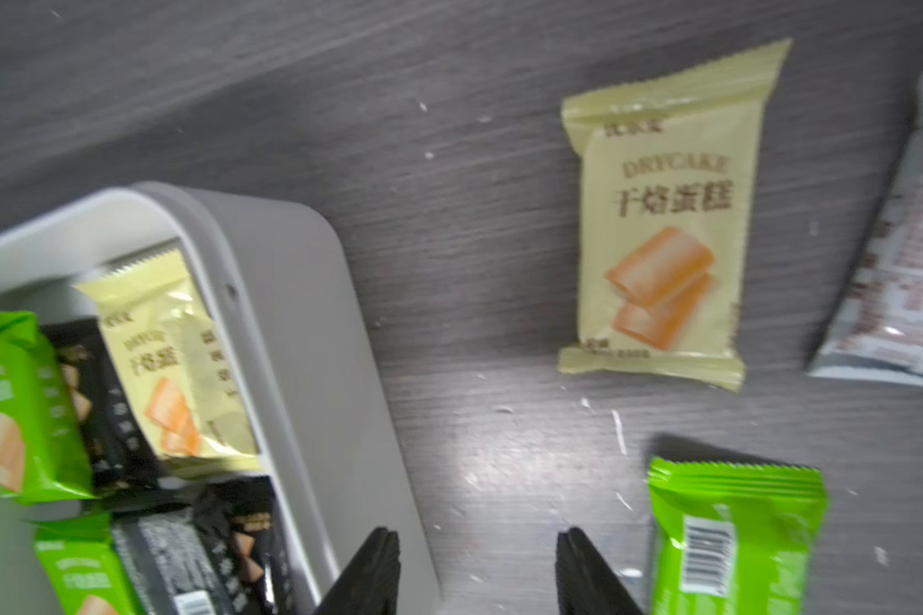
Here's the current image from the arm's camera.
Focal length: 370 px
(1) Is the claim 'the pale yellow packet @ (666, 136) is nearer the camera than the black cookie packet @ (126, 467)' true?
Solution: Yes.
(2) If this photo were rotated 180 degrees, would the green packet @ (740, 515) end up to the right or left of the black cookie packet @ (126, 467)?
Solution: Left.
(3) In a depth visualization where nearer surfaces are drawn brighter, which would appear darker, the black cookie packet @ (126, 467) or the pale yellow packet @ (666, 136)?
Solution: The black cookie packet.
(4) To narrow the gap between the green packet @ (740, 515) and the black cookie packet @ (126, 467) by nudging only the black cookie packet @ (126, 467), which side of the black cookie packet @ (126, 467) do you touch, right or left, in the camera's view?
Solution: Left.
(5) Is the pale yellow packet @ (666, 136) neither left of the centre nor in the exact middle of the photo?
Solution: Yes.
